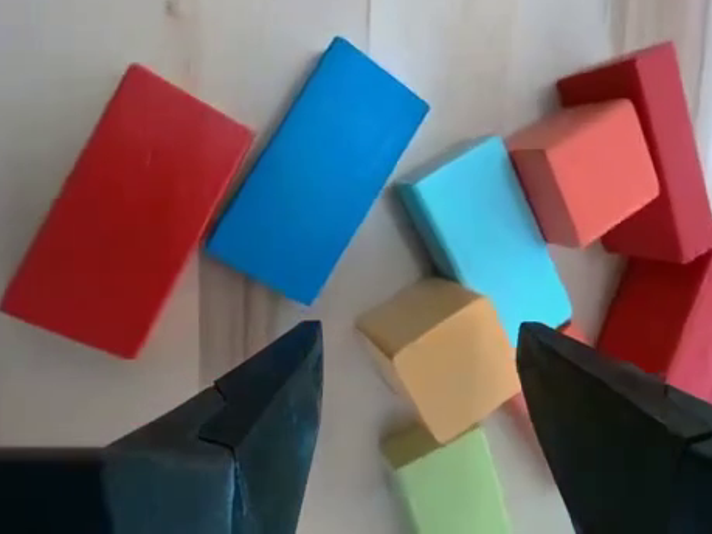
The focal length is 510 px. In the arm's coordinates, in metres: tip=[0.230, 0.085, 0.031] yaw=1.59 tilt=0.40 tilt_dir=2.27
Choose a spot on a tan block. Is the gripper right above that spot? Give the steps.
Tan block: at (436, 334)
Where the gripper would land: (407, 329)
Error right in the picture ≈ 0.006 m
Error up in the picture ≈ -0.001 m
Picture right, in the arm's axes = (cos(yaw), sin(yaw)) = (cos(1.59), sin(1.59)) = (-0.019, 1.000)
Picture up, in the arm's axes = (-sin(yaw), cos(yaw)) = (-1.000, -0.019)
Move = error right × picture right + error up × picture up = 0.006 × (-0.019, 1.000) + (-0.001) × (-1.000, -0.019) = (0.001, 0.006) m
New position = tip + move = (0.230, 0.085) + (0.001, 0.006) = (0.231, 0.091) m
Length of the move = √(0.001² + 0.006²) = 0.006 m
Lined up (within 0.02 m)? 0.006 < 0.02, so yes
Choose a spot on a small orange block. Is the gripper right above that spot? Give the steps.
Small orange block: at (580, 156)
Where the gripper would land: (407, 329)
Error right in the picture ≈ 0.045 m
Error up in the picture ≈ 0.042 m
Picture right, in the arm's axes = (cos(yaw), sin(yaw)) = (cos(1.59), sin(1.59)) = (-0.019, 1.000)
Picture up, in the arm's axes = (-sin(yaw), cos(yaw)) = (-1.000, -0.019)
Move = error right × picture right + error up × picture up = 0.045 × (-0.019, 1.000) + 0.042 × (-1.000, -0.019) = (-0.043, 0.044) m
New position = tip + move = (0.230, 0.085) + (-0.043, 0.044) = (0.187, 0.129) m
Length of the move = √((-0.043)² + 0.044²) = 0.062 m
Lined up (within 0.02 m)? 0.062 ≥ 0.02, so no
